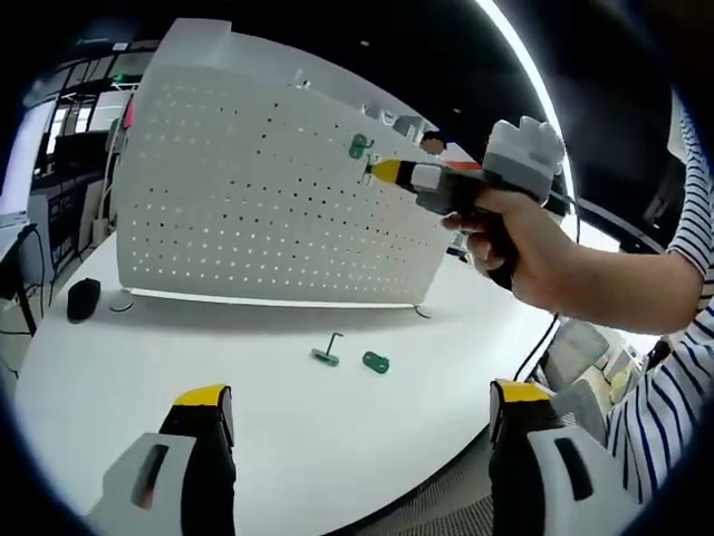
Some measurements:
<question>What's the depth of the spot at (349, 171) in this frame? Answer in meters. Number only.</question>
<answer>0.375</answer>
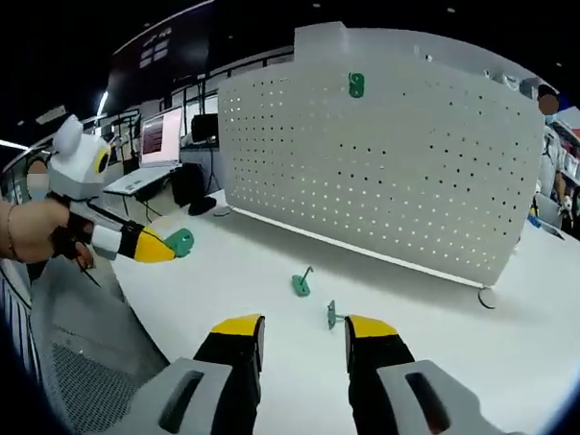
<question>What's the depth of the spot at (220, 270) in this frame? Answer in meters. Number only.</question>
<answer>0.355</answer>
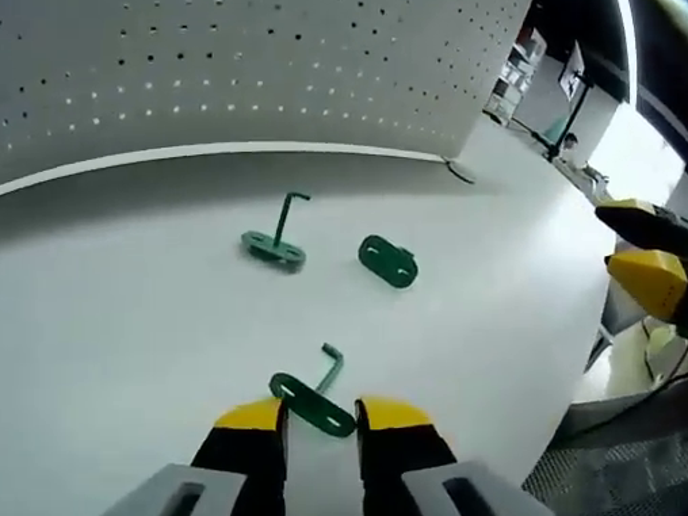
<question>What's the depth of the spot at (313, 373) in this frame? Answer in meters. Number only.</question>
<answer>0.141</answer>
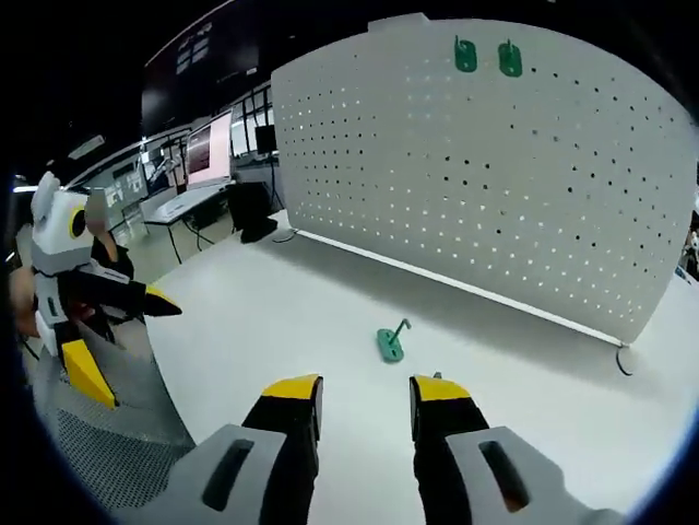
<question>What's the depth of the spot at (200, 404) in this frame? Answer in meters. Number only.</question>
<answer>0.173</answer>
